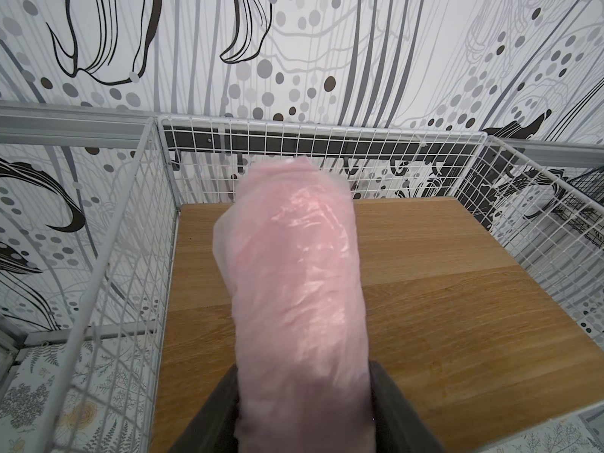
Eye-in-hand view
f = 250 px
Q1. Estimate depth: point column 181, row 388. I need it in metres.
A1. 0.126 m.

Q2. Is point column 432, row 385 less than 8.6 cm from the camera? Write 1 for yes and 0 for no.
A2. 0

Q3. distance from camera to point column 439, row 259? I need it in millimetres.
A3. 221 mm.

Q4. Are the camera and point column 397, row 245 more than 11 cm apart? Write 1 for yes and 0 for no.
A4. 1

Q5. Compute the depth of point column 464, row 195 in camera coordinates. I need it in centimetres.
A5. 49.9 cm.

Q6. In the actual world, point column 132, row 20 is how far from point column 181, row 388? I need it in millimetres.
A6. 298 mm.

